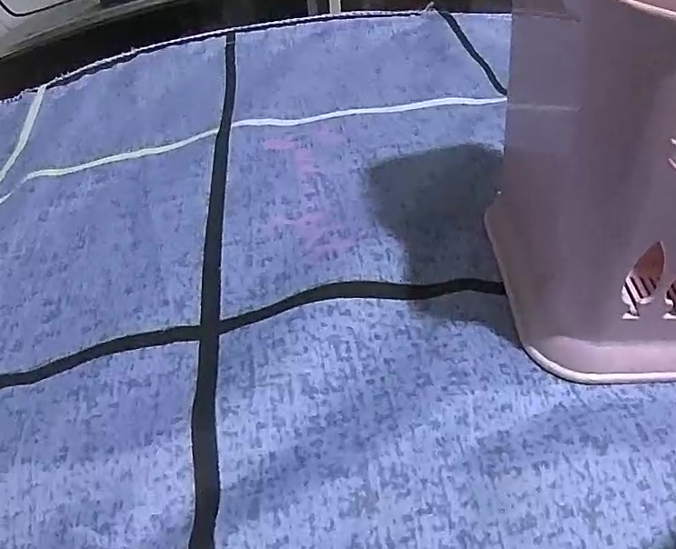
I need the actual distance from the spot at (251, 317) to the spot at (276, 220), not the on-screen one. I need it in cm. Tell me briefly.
~6 centimeters
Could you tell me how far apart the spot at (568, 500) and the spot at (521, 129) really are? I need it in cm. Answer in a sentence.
It comes to 12 centimeters.
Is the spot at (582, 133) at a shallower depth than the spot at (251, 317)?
yep
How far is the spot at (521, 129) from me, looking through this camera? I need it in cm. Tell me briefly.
Looks like 17 centimeters.
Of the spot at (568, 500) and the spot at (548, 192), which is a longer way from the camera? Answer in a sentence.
The more distant is the spot at (548, 192).
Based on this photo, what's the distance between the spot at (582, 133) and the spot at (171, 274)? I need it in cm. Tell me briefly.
15 centimeters
